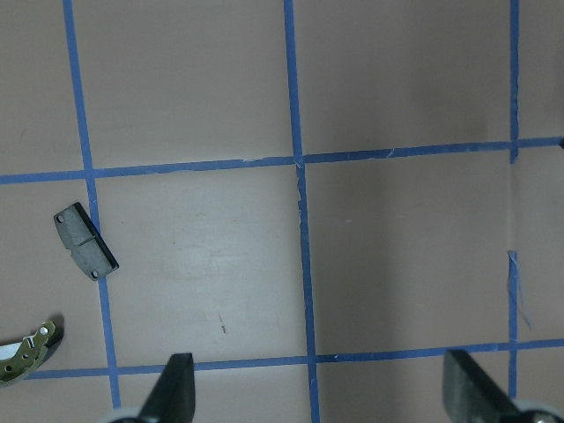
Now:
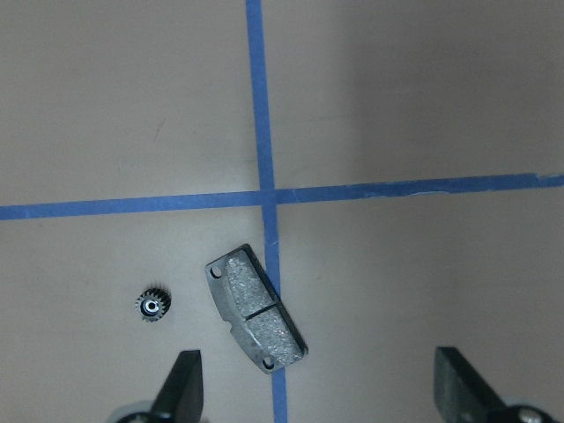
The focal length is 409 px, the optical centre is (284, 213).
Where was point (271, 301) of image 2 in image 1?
[91, 236]
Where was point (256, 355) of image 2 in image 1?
[87, 270]
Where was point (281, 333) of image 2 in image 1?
[99, 254]
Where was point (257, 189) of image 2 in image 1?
[82, 169]
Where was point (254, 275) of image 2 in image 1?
[80, 220]
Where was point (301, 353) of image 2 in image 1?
[113, 267]
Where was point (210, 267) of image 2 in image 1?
[56, 216]
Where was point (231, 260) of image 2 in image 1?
[68, 212]
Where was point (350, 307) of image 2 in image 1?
[142, 239]
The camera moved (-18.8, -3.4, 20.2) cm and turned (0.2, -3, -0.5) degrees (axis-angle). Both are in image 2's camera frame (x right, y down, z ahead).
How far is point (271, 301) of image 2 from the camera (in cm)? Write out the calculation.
Match in image 1: (91, 236)
Lens distortion: small
Without the rotation = (91, 236) rotated by (-0.2, 3, 0.5) degrees = (116, 235)
Parallax in x = 116 - 271 = -155 px
Pixels from centre = 116 - 284 = -168 px
Depth = (focal length * move right - pixels from centre * move ahead) / parallax = (409 * (-18.8) - (-168) * 20.2) / (-155) = (-7689.2 - (-3393.6)) / (-155) = -4295.6 / (-155) = 27.7 cm
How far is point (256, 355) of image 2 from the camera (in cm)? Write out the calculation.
Match in image 1: (87, 270)
Lens distortion: small
Without the rotation = (87, 270) rotated by (-0.2, 3, 0.5) degrees = (112, 269)
Parallax in x = 112 - 256 = -144 px
Pixels from centre = 112 - 284 = -172 px
Depth = (focal length * move right - pixels from centre * move ahead) / parallax = (409 * (-18.8) - (-172) * 20.2) / (-144) = (-7689.2 - (-3474.4)) / (-144) = -4214.8 / (-144) = 29.3 cm
